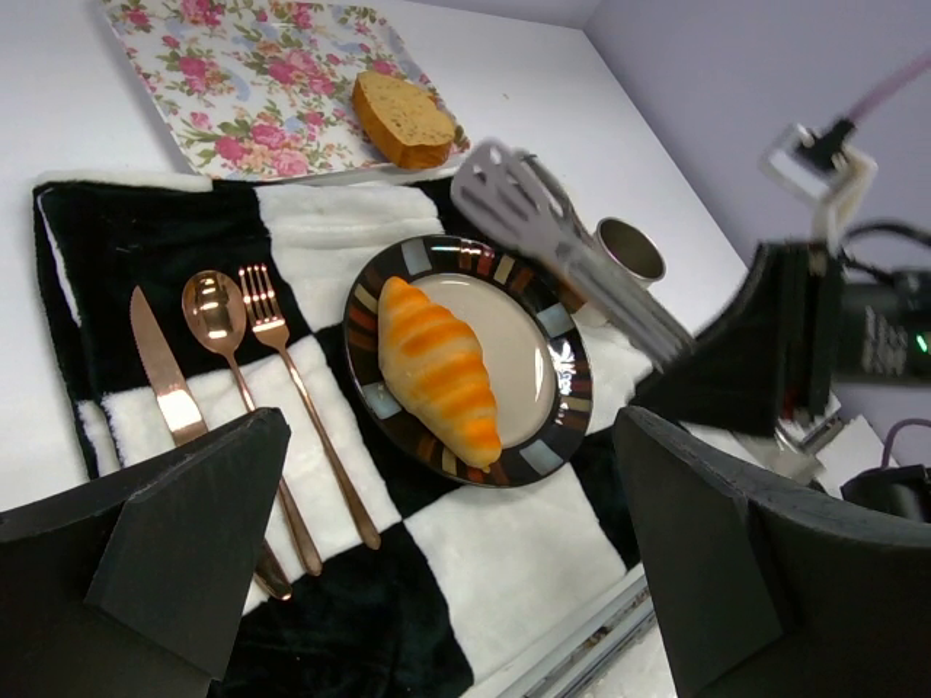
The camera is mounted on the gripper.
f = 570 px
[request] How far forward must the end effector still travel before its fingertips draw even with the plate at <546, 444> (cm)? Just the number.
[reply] 15.0
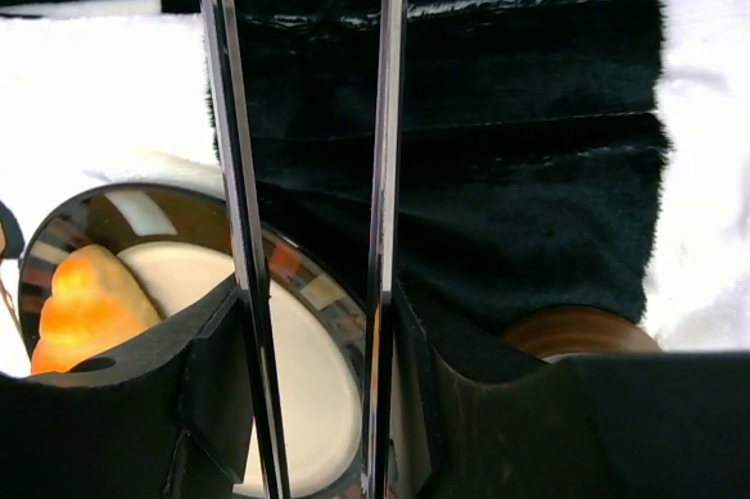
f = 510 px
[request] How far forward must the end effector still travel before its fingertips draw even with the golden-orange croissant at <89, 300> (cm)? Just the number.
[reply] 3.1
